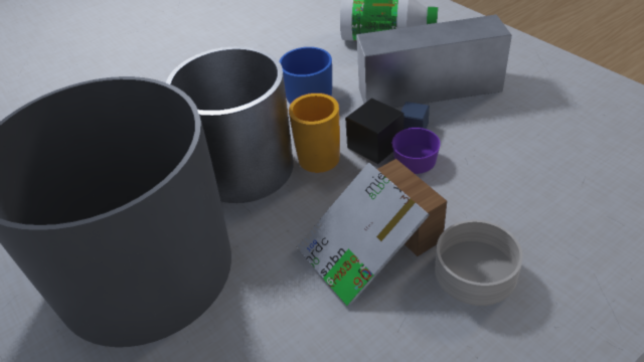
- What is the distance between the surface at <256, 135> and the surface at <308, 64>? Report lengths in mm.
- 207 millimetres
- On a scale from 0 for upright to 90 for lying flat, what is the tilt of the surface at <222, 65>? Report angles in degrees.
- 1°
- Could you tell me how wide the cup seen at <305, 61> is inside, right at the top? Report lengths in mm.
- 56 millimetres
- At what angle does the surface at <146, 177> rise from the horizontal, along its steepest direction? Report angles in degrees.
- 87°
